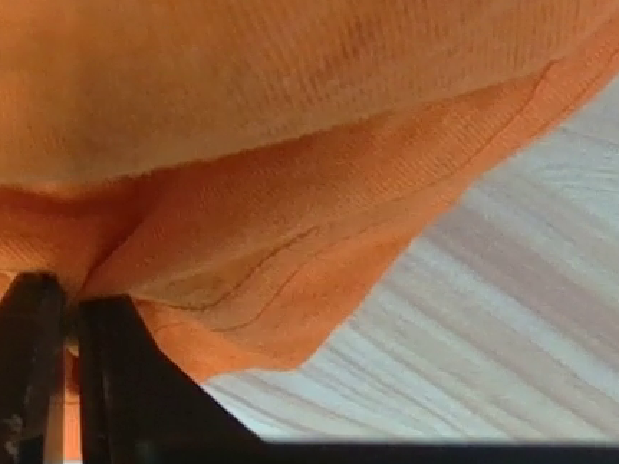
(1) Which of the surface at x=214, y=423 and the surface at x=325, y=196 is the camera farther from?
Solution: The surface at x=325, y=196
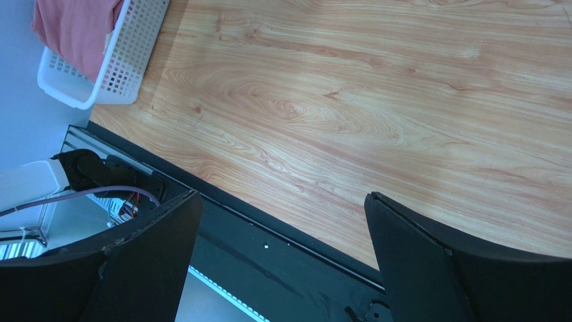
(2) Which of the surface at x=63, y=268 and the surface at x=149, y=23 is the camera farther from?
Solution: The surface at x=149, y=23
